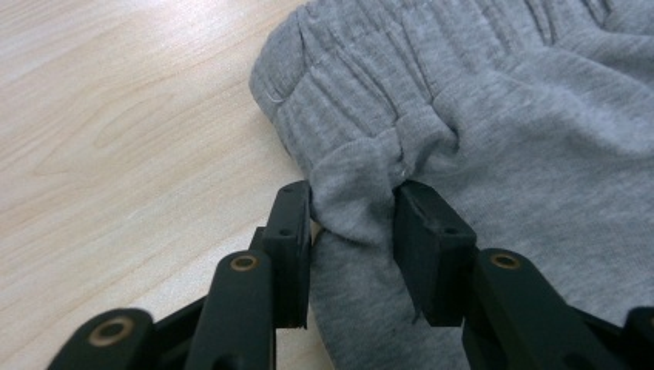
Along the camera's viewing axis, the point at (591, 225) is 0.089 meters out.
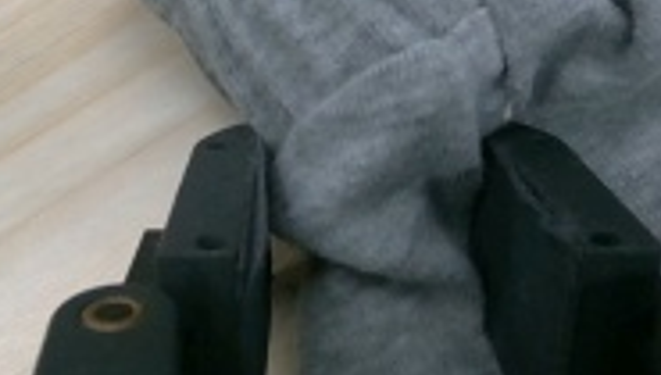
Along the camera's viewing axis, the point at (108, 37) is 0.129 meters out.
